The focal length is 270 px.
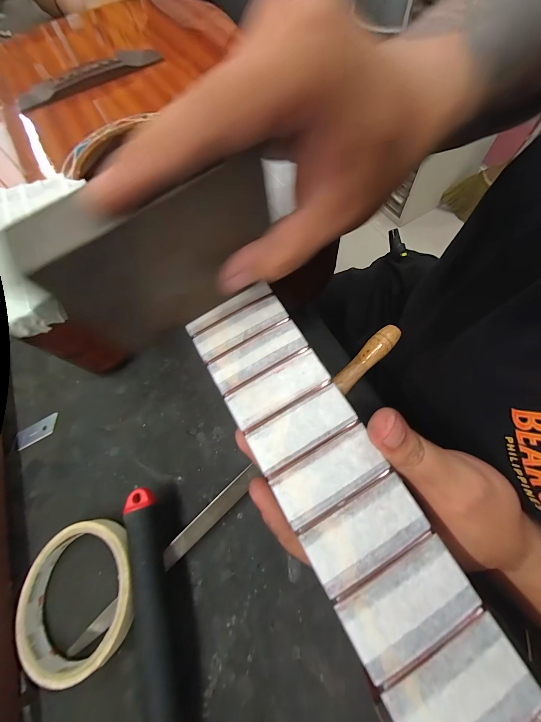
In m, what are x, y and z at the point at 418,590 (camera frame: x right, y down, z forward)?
(0.055, 0.085, 0.099)

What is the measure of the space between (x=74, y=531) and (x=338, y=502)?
21.2cm

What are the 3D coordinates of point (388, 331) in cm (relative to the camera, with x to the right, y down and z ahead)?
(10.8, -2.7, 24.4)

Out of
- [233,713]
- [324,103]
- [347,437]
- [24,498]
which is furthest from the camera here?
[24,498]

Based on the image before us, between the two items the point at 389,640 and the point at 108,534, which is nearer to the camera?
the point at 389,640

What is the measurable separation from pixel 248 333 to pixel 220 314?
2.1 cm

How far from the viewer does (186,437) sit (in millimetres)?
240

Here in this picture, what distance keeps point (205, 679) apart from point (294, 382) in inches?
8.36

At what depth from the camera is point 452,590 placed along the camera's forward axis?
0.10m

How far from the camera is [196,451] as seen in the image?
9.28 inches

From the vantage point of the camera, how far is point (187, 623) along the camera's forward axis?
186 millimetres

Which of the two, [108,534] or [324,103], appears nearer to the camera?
[324,103]

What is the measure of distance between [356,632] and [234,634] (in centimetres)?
13.7

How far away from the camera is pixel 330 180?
4.24 inches

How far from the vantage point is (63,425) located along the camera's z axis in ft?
0.84

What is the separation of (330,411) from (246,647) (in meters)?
0.18

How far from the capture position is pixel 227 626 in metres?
0.18

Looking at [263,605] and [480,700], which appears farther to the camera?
[263,605]

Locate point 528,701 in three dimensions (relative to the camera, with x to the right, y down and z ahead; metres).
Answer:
(0.085, 0.111, 0.087)

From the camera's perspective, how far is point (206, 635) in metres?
0.18

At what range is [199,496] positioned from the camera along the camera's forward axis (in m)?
0.22

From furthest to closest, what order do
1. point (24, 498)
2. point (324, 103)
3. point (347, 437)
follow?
point (24, 498) → point (347, 437) → point (324, 103)

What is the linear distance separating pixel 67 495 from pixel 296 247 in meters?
0.27
